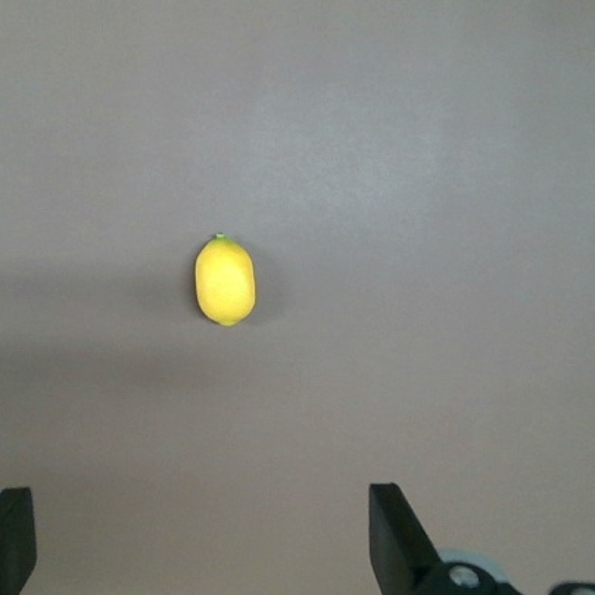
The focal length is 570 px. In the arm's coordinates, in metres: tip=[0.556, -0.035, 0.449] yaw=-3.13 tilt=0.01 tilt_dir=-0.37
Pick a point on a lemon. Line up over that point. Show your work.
Lemon: pixel (226, 286)
Spot straight below the gripper: (230, 302)
Offset right in the image ~ -0.004 m
Offset up in the image ~ 0.015 m
Image right, in the arm's axes = (cos(yaw), sin(yaw)) = (cos(-3.13), sin(-3.13)) = (-1.000, -0.012)
Image up, in the arm's axes = (-sin(yaw), cos(yaw)) = (0.012, -1.000)
Move = offset right * image right + offset up * image up = -0.004 * (-1.000, -0.012) + 0.015 * (0.012, -1.000) = (0.004, -0.015) m
Goal = tip + move = (0.556, -0.035) + (0.004, -0.015) = (0.560, -0.050) m
Distance to move = sqrt(0.004**2 + (-0.015)**2) = 0.016 m
Lined up to begin with (within 0.02 m)? 0.016 < 0.02, so yes
